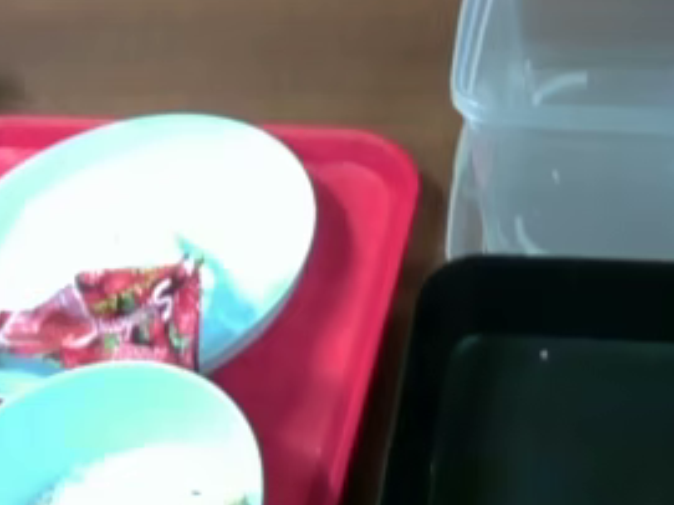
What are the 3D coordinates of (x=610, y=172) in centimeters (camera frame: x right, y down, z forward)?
(10.5, -3.0, 29.9)

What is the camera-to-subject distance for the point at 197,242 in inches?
16.05

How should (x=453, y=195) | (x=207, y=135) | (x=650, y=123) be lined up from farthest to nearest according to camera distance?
1. (x=207, y=135)
2. (x=453, y=195)
3. (x=650, y=123)

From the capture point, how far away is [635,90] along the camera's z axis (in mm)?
432

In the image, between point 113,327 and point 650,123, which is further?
point 113,327

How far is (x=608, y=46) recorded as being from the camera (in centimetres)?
43.6

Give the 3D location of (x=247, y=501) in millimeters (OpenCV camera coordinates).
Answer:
(-32, 90, 296)

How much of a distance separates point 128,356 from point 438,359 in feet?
0.407

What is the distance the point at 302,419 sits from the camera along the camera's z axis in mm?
328

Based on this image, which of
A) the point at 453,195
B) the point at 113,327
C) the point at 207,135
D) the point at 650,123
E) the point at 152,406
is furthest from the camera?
the point at 207,135

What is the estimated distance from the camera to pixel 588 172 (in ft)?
0.989

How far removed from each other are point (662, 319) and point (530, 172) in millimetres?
79

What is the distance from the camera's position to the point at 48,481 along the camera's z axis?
0.309 metres

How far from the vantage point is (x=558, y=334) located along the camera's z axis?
329mm

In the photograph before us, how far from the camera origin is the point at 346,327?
14.03 inches

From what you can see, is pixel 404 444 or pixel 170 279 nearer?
pixel 404 444

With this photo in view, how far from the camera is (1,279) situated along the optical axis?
1.349 feet

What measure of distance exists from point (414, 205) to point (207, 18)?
0.874 feet

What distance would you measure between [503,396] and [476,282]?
47mm

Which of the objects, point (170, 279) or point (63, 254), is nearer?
point (170, 279)

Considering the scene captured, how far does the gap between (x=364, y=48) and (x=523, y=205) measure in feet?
0.725

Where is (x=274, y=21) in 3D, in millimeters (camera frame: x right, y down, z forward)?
(-41, -157, 554)

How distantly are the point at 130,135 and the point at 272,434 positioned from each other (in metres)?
0.205
